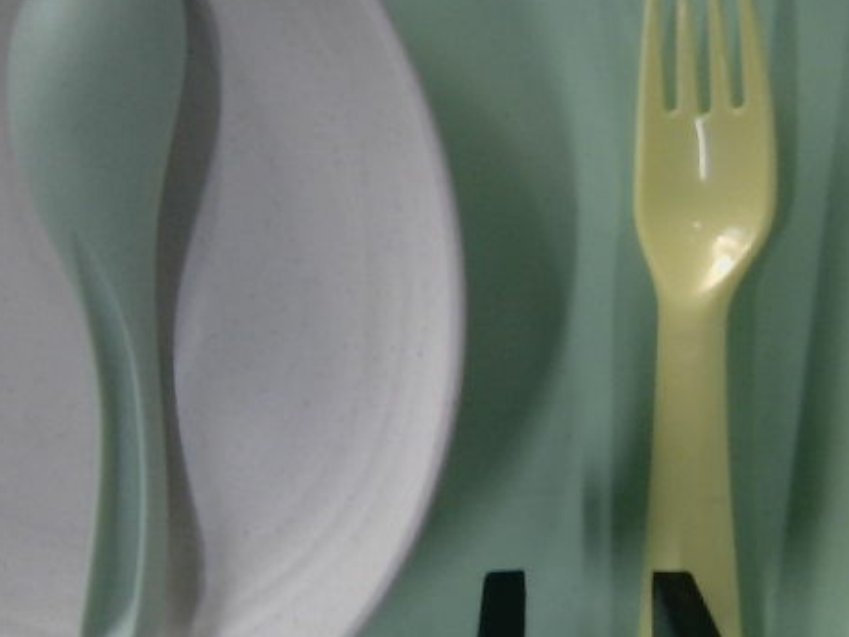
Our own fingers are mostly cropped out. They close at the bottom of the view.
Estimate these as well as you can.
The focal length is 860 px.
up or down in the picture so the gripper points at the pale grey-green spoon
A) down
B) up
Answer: B)
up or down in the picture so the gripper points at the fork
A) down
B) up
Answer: B)
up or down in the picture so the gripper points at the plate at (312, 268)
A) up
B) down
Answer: A)
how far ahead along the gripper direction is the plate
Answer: 20 millimetres
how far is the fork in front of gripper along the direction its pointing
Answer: 5 millimetres
